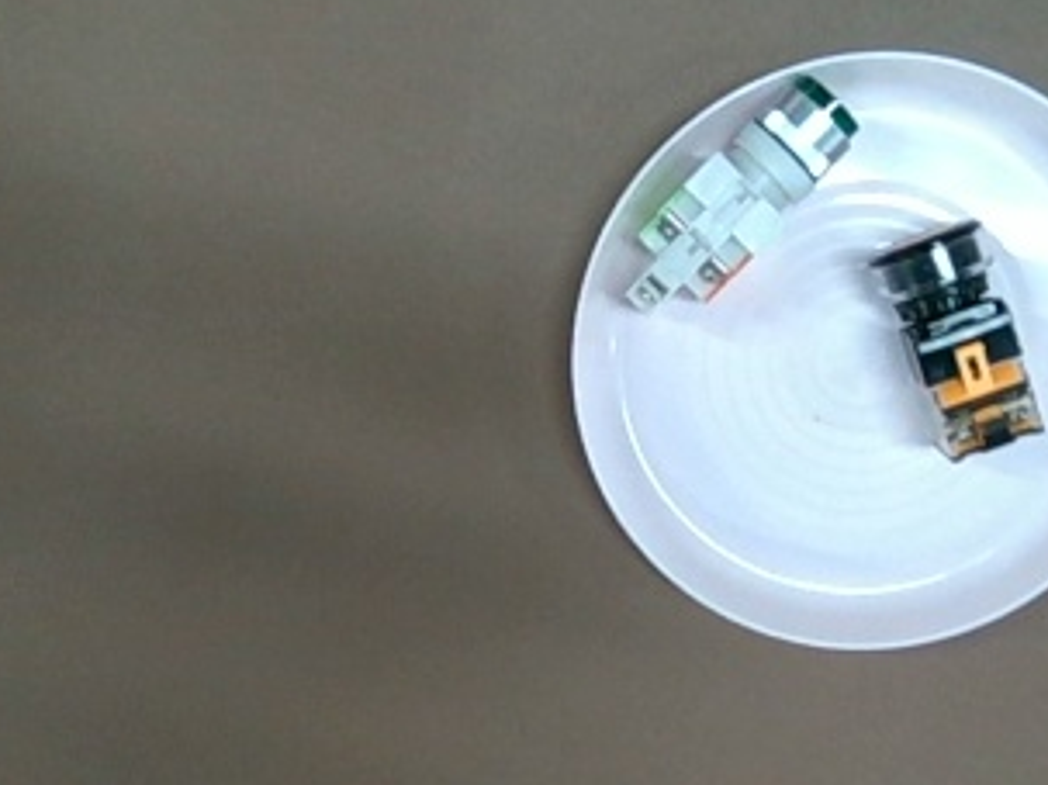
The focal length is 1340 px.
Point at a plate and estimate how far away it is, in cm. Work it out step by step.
Position in the image: (755, 420)
Endpoints: (873, 53), (873, 648)
Size in the image = 648 - 53 = 595 px
Physical size ≈ 18.5 cm
Depth = focal length * physical size / size in the image = 1340 * 18.5 / 595 = 41.7 cm
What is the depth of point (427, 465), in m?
0.45
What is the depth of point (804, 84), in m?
0.39
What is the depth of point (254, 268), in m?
0.44
